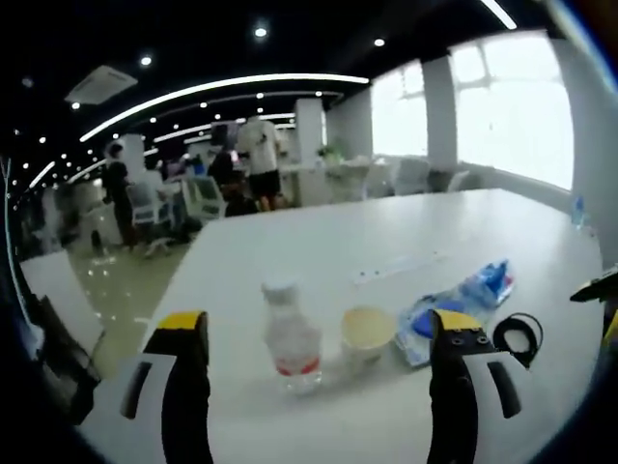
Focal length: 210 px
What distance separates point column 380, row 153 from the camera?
400.0 cm
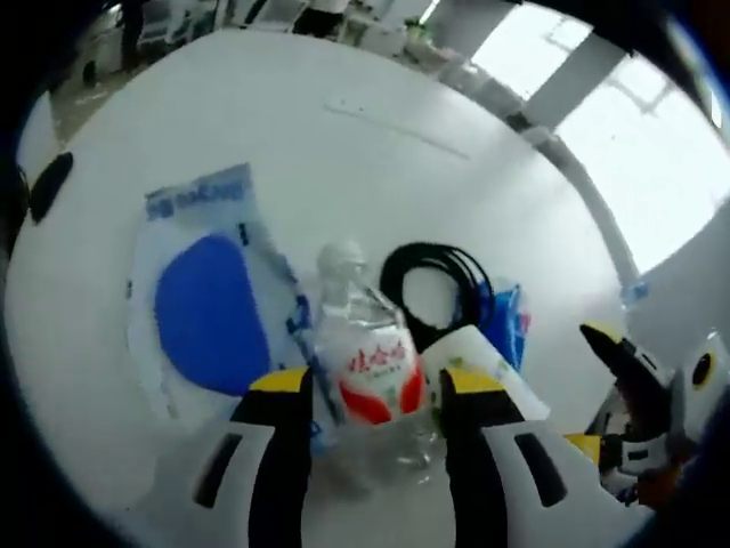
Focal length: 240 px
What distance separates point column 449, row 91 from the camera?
71.8 cm
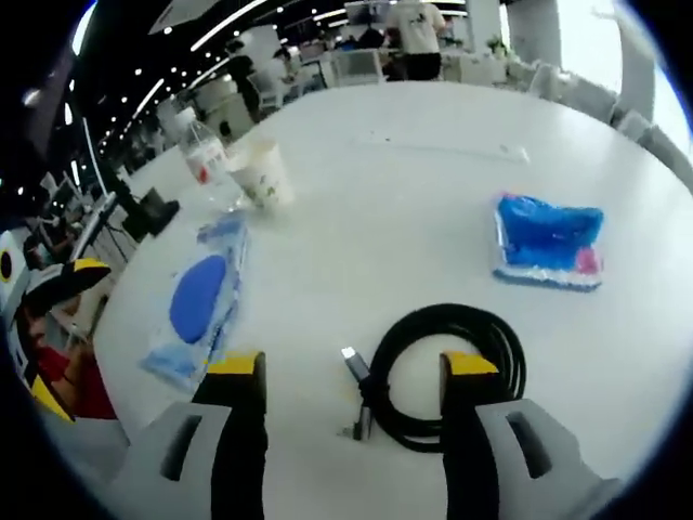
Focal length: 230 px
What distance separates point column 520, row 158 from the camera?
25.5 cm
